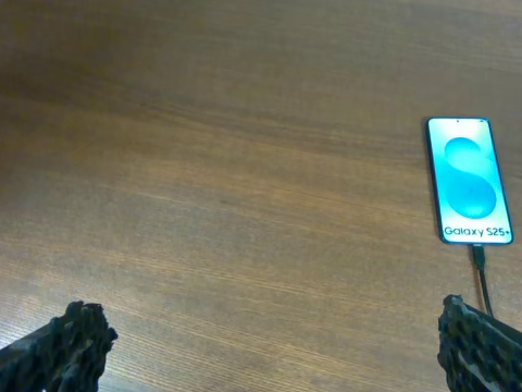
Is the phone near column 468, row 184 inside 90cm of the manipulator's finger tips?
Answer: Yes
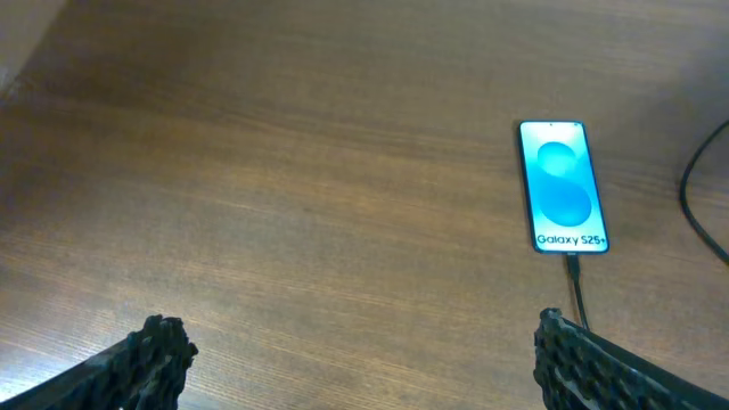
Is the phone near column 560, row 187 inside 90cm of the manipulator's finger tips?
Answer: Yes
